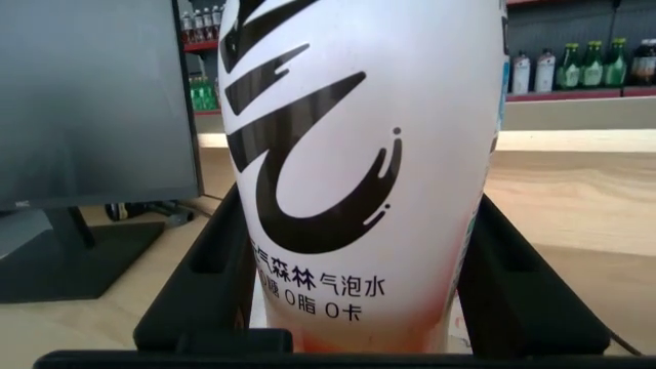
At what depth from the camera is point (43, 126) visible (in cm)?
47.7

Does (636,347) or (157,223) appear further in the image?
(157,223)

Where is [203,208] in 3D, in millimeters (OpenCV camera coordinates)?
(-241, 46, 653)

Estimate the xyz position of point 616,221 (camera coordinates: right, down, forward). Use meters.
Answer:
(0.366, 0.046, 0.419)

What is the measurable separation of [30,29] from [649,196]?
0.819 meters

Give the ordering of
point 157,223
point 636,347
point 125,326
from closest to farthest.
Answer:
1. point 636,347
2. point 125,326
3. point 157,223

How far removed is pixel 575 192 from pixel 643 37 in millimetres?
1769

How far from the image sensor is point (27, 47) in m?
0.455

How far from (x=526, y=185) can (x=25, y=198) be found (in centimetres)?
73.0

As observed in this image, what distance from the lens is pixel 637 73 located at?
1.466m

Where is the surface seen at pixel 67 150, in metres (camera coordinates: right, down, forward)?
(-0.374, -0.051, 0.478)

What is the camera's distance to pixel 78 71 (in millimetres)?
452

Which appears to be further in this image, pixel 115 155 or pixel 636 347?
pixel 115 155

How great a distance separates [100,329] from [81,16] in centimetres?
40.1

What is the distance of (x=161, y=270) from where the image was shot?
0.494 m

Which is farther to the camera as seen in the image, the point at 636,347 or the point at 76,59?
the point at 76,59

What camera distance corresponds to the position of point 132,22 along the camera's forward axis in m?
0.429

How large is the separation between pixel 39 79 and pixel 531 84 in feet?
6.346

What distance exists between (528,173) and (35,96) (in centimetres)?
68.6

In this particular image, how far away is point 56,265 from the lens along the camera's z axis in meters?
0.529

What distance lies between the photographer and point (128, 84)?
0.443m

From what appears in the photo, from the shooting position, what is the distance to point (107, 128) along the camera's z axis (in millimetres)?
460

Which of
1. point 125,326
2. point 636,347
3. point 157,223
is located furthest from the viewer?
point 157,223
